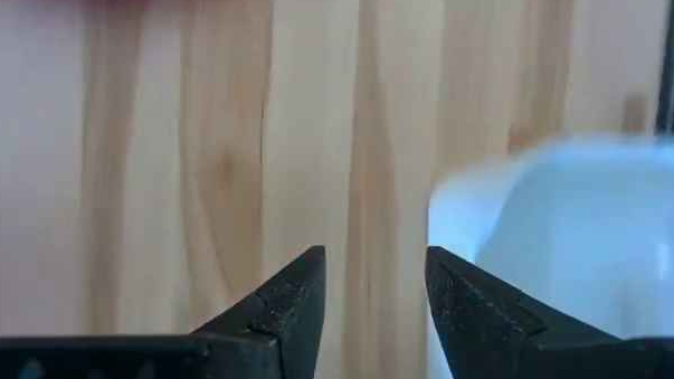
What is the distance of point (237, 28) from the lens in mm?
184

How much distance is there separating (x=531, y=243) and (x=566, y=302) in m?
0.046

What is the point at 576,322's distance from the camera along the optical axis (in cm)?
6.2

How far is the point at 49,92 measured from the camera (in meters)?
0.174

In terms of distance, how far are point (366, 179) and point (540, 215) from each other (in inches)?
4.28

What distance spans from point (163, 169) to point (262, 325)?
0.484ft

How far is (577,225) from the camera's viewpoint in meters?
0.216

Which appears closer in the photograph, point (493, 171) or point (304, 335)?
point (304, 335)

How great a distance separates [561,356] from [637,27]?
9.91 inches

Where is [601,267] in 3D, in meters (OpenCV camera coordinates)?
(0.166, 0.049, 0.220)

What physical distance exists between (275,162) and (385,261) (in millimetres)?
81

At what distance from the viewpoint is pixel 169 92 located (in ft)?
0.595

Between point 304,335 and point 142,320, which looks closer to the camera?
point 304,335

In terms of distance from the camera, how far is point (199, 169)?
0.610 ft

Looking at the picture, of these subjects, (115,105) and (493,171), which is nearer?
(115,105)

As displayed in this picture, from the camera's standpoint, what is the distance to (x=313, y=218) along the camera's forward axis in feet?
0.642

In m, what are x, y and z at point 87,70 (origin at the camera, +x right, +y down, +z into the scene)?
(-0.119, -0.057, 0.175)

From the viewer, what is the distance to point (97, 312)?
0.184m

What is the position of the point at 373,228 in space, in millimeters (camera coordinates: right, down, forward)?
(21, 22, 200)

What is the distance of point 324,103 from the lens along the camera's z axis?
0.192 metres

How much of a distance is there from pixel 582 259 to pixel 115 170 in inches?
10.63
